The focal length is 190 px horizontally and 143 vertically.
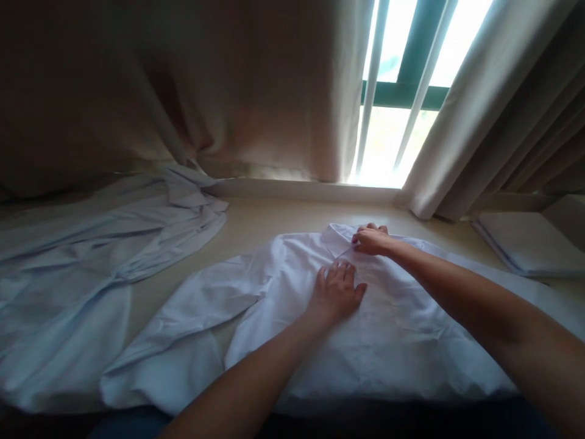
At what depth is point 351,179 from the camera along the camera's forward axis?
68.8cm

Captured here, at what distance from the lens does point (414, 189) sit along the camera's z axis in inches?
20.64

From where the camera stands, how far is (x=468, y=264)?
1.310 feet

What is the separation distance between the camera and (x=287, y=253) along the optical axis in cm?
51.3

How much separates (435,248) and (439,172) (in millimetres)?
276

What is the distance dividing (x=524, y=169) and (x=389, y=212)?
1.460 feet

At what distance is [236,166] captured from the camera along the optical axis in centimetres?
70.1

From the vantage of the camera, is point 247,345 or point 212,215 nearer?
point 247,345

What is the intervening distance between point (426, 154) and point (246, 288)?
0.612 metres

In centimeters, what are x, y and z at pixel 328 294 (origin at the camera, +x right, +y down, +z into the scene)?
(6.7, 19.1, 36.3)

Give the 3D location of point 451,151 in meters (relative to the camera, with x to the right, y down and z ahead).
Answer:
(0.370, -0.219, 0.375)

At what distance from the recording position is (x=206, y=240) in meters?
0.588

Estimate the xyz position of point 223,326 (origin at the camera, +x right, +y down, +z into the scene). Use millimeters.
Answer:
(-116, 254, 391)

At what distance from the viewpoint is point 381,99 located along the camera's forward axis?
474 mm

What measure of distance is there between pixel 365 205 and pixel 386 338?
626mm

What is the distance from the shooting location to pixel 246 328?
0.372 metres

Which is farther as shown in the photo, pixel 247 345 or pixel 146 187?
pixel 146 187

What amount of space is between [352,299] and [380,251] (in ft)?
0.443

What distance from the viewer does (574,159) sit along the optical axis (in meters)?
0.355

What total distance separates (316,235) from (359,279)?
0.196 m
